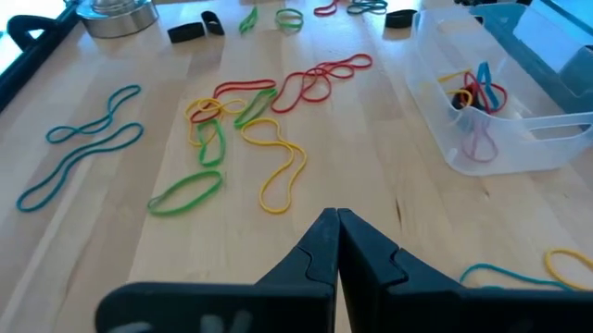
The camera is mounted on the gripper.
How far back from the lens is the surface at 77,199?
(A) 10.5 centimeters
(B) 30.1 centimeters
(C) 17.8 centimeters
B
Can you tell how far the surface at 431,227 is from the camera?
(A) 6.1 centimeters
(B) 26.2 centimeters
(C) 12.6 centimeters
B
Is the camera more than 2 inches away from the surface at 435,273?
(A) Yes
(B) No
A
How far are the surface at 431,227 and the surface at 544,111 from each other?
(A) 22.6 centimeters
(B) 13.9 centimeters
A
